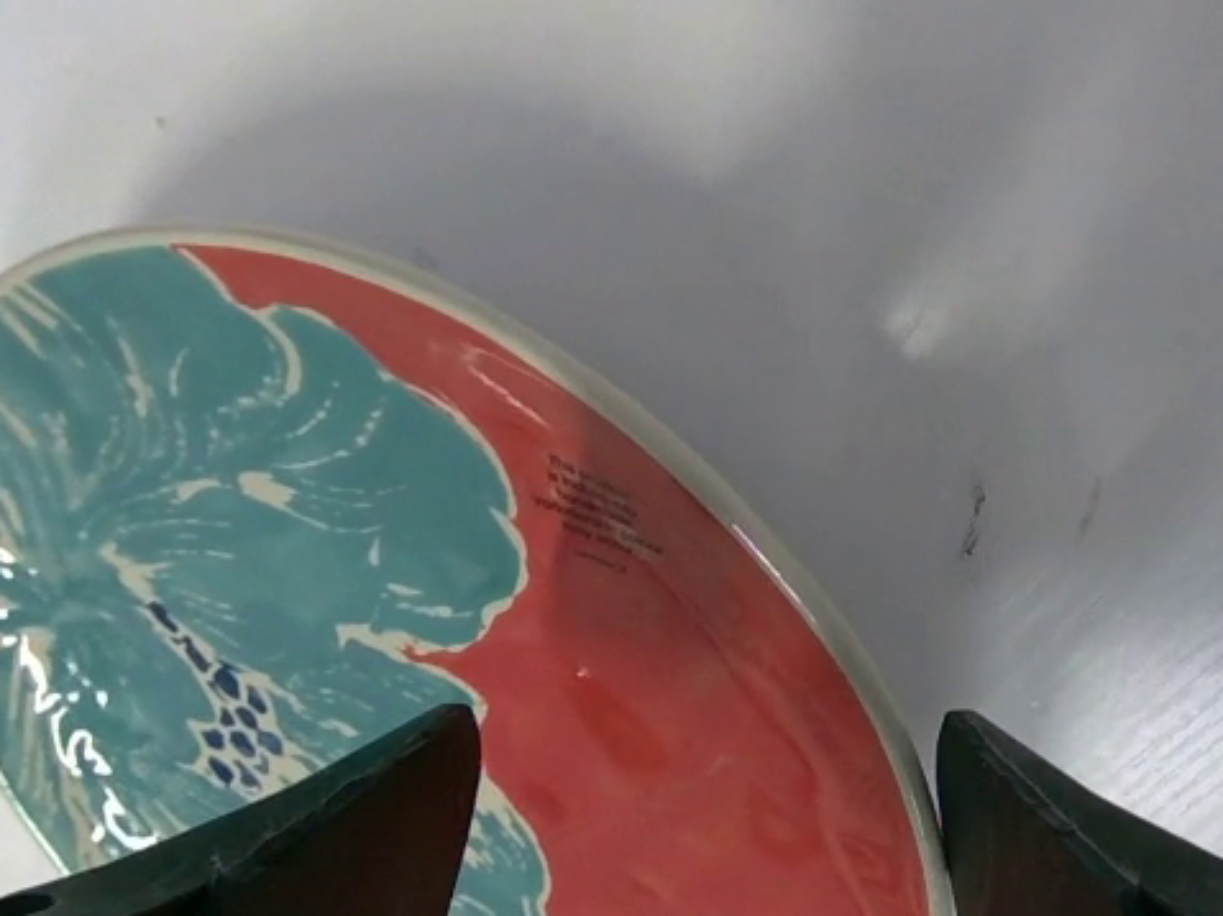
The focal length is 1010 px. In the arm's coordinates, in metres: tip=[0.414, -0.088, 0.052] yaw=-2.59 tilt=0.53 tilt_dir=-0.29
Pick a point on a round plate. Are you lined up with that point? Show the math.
Round plate: pixel (254, 497)
Going straight down, the gripper lands at: (714, 716)
Error right in the image ≈ -0.083 m
Error up in the image ≈ 0.024 m
Image right, in the arm's axes = (cos(yaw), sin(yaw)) = (cos(-2.59), sin(-2.59)) = (-0.852, -0.524)
Image up, in the arm's axes = (-sin(yaw), cos(yaw)) = (0.524, -0.852)
Move = error right * image right + error up * image up = -0.083 * (-0.852, -0.524) + 0.024 * (0.524, -0.852) = (0.083, 0.023) m
New position = tip + move = (0.414, -0.088) + (0.083, 0.023) = (0.497, -0.065) m
Length of the move = sqrt(0.083^2 + 0.023^2) = 0.086 m
Lined up (within 0.02 m)? 0.086 >= 0.02, so no
